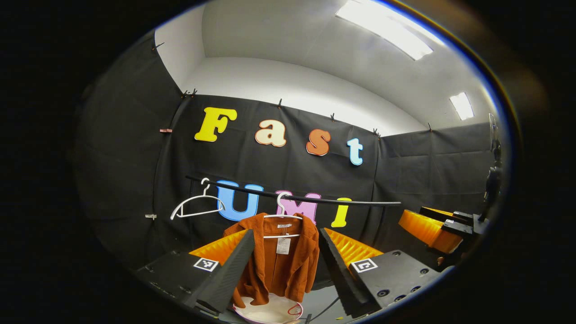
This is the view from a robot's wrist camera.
Next: depth of the spot at pixel (375,105) minus depth of the spot at pixel (381,165). [inches]
32.4
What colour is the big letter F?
Yellow
Along the viewing direction, how far away is the rust-orange corduroy jacket seen at (276,261)? [inches]
16.0
Which lies at a shorter distance from the camera: the spot at pixel (378,82) or the spot at pixel (350,227)?
spot at pixel (350,227)
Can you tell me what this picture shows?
A fisheye view from a gripper shows a rust-orange garment on a white hanger between its jaws, with a rod, another hanger and colourful letters against a black cloth backdrop.
Length of the straight line joining the rust-orange corduroy jacket seen at (276,261) and the spot at pixel (381,165)? [inches]
40.6
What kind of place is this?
It looks like an indoor area enclosed by black cloth, with white walls and ceiling lights above.
